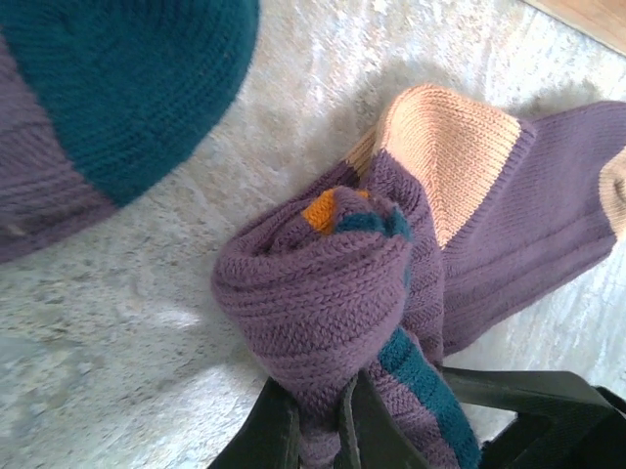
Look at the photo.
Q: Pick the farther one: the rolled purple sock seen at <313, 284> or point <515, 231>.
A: point <515, 231>
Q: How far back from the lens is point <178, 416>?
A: 9.8cm
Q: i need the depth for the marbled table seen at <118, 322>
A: 8.5cm
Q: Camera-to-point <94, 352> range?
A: 8.3cm
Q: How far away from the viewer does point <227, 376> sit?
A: 10.3cm
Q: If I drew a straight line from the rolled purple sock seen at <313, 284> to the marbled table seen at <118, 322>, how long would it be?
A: 4.6cm
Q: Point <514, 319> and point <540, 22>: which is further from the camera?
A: point <514, 319>
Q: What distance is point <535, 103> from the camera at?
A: 15.6cm
